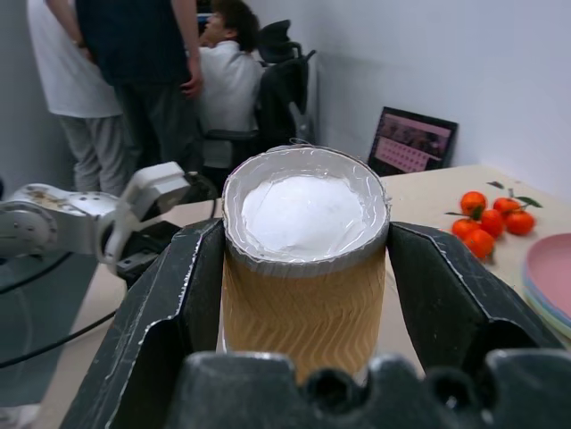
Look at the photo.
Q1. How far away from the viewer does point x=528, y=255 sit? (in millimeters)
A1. 441

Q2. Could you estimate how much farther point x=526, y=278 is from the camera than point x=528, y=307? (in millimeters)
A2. 338

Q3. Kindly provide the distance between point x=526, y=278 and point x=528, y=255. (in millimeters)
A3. 56

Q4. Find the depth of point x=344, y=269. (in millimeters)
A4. 92

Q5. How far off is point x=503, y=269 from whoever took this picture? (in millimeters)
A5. 470

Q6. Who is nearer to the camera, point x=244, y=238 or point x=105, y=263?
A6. point x=244, y=238

